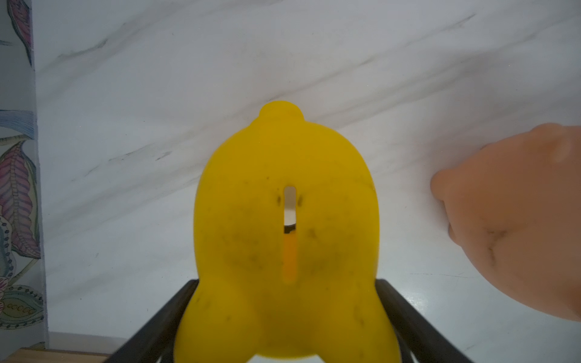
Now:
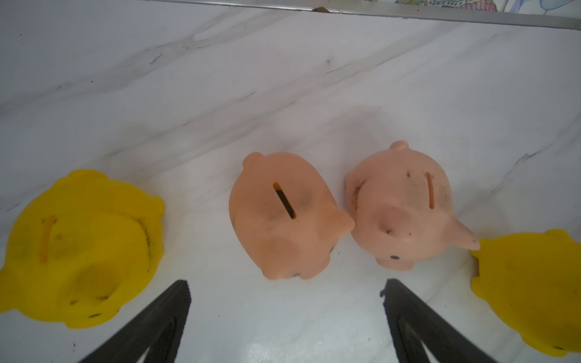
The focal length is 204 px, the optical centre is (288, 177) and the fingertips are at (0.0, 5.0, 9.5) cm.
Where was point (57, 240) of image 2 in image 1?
[310, 240]
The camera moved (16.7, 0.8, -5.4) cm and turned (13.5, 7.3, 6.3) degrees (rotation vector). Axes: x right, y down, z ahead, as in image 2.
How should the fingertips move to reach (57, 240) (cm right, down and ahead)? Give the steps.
Match in image 1: (310, 240)
Lens distortion: small
Corrected for the turn = (310, 240) rotated by (-13.5, -7.3, -6.3) degrees = (295, 295)
Shift in x = 295 - 57 = 238 px
Pixels from centre = 295 - 288 = 7 px
Depth = (focal length * move right - pixels from centre * move ahead) / shift = (204 * 16.7 - 7 * (-5.4)) / 238 = (3406.8 - (-37.8)) / 238 = 3444.6 / 238 = 14.5 cm
Right of the camera: about -16.5 cm
Down from the camera: about 4.3 cm
Offset = (right, down, depth) - fingertips = (-16.5, 4.3, 14.5) - (0.0, 5.0, 9.5) = (-16.5, -0.7, 5.0) cm
Between the fingers? no
